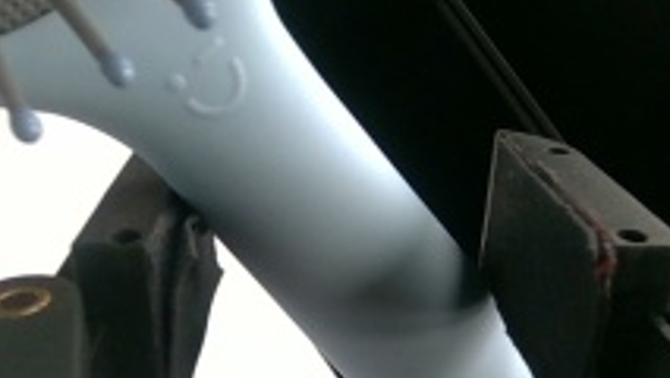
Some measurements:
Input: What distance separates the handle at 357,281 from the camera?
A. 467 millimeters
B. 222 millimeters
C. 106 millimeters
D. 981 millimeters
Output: C
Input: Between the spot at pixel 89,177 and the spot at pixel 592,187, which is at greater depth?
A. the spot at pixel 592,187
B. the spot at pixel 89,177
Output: B
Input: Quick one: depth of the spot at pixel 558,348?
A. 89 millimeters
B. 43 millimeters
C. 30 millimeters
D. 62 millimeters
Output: A
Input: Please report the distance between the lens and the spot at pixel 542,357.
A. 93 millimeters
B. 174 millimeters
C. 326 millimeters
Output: A
